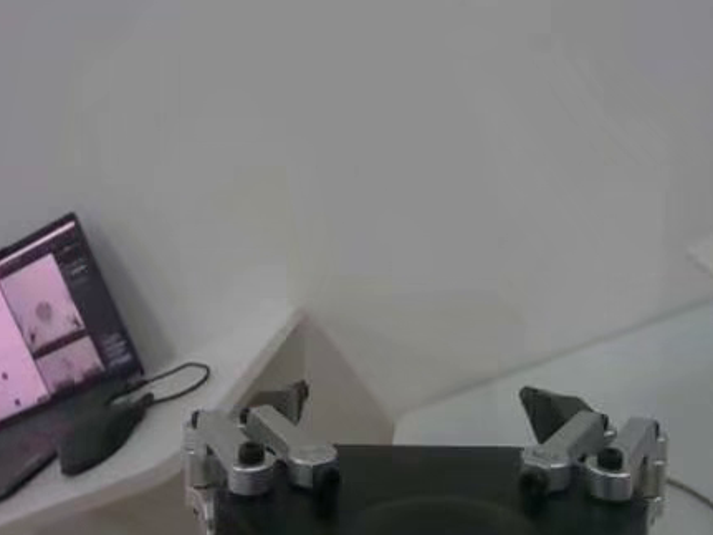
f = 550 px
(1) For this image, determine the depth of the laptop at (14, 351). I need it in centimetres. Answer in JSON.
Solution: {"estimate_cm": 85.9}
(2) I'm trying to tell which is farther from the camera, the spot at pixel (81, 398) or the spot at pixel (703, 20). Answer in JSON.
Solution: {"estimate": "spot at pixel (81, 398)"}
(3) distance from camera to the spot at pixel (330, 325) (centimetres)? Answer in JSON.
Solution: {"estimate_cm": 77.6}
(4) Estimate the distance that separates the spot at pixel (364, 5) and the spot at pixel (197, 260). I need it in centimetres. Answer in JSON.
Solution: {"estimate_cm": 41.1}
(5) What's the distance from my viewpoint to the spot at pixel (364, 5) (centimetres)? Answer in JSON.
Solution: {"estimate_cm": 64.7}
